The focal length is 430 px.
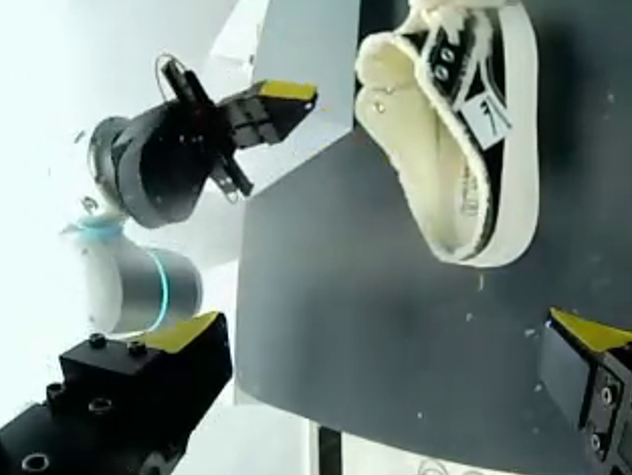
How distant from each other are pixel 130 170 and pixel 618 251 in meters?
0.331

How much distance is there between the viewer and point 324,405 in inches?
19.14

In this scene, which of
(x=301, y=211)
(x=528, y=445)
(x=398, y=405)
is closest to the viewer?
(x=528, y=445)

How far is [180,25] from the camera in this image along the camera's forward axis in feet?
5.220

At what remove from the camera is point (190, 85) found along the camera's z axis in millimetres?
315

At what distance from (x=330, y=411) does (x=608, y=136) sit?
40.4 cm

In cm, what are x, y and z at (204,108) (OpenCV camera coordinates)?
(-9.1, -10.0, 32.2)

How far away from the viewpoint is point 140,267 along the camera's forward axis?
1.357 ft

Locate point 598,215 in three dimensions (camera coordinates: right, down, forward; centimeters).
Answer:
(17.5, -0.8, 22.4)

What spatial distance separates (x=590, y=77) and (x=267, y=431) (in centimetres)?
174.8

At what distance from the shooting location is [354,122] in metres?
0.517

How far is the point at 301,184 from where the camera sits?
62.3cm

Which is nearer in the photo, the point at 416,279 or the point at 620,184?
the point at 620,184

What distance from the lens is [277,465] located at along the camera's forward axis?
1654 mm

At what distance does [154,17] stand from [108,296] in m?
1.590

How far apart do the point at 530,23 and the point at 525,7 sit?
2.8cm

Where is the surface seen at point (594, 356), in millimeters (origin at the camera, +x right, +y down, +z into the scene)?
(54, 26, 70)

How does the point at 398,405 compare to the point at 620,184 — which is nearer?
the point at 620,184

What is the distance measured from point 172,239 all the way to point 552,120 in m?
1.480

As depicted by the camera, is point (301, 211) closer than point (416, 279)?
No

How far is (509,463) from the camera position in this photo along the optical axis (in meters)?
0.254

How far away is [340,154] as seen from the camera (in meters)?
0.533

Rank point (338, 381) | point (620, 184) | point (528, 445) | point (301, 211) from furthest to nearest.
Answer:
point (301, 211)
point (338, 381)
point (528, 445)
point (620, 184)
